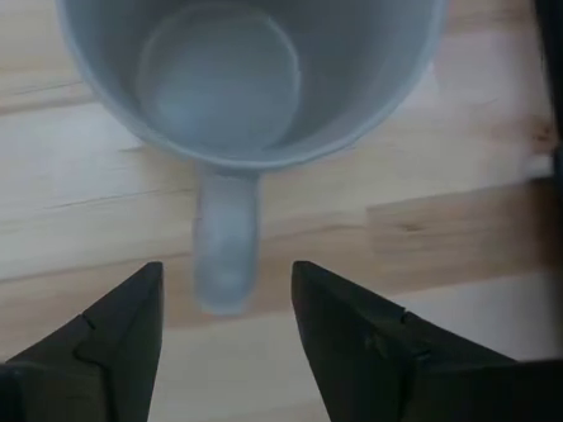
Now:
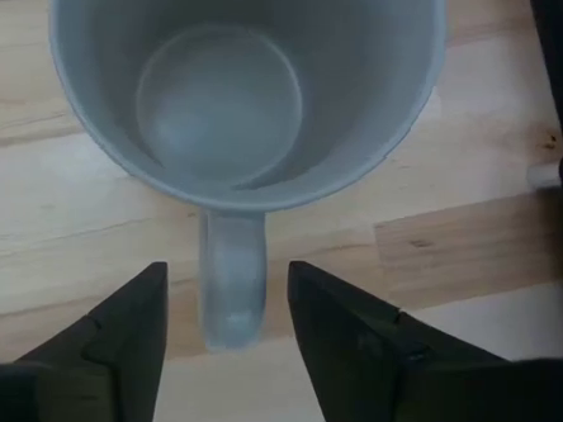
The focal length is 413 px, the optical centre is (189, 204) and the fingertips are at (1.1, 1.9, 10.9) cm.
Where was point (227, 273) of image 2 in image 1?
[219, 232]
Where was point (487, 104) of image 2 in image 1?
[483, 94]
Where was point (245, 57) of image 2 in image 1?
[248, 35]
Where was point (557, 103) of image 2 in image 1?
[552, 94]
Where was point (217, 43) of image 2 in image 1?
[221, 20]
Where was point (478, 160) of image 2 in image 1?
[472, 149]
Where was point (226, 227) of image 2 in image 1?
[221, 185]
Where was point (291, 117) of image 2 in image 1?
[289, 92]
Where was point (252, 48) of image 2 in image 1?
[253, 26]
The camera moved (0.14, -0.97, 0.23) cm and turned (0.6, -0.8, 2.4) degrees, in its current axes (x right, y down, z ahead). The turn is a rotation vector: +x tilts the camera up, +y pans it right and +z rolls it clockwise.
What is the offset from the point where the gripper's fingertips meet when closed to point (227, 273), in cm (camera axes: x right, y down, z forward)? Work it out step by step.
Match in image 1: (219, 232)
Lens distortion: small
With the camera's turn undone = (219, 232) rotated by (-0.6, 0.8, -2.4) degrees = (226, 235)
Shift in y = 235 - 273 = -38 px
Pixels from centre = 235 - 204 = 31 px
Depth = (focal length × move down - pixels from centre × move ahead) / shift = (413 × (-0.97) - 31 × 0.23) / (-38) = (-400.61 - 7.13) / (-38) = -407.74 / (-38) = 10.7 cm
Right of the camera = (x - centre x) × depth / focal length = (227 - 189) × 10.7 / 413 = 1.0 cm
Down from the camera = (y - centre y) × depth / focal length = (273 - 204) × 10.7 / 413 = 1.8 cm
From the fingertips = (right, down, depth) - fingertips = (1.0, 1.8, 10.7) - (1.1, 1.9, 10.9) = (-0.1, -0.1, -0.2) cm
Between the fingers? yes
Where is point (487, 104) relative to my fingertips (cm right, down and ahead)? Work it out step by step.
Match in image 1: (483, 94)
Lens distortion: small
With the camera's turn undone = (483, 94) rotated by (-0.6, 0.8, -2.4) degrees = (486, 85)
Shift in y = 85 - 104 = -19 px
Pixels from centre = 85 - 204 = -119 px
Depth = (focal length × move down - pixels from centre × move ahead) / shift = (413 × (-0.97) - (-119) × 0.23) / (-19) = (-400.61 - (-27.37)) / (-19) = -373.24 / (-19) = 19.6 cm
Right of the camera ≈ 14.3 cm
Down from the camera ≈ -4.9 cm
From the fingertips = (right, down, depth) - fingertips = (14.3, -4.9, 19.6) - (1.1, 1.9, 10.9) = (13.2, -6.8, 8.7) cm
Between the fingers? no
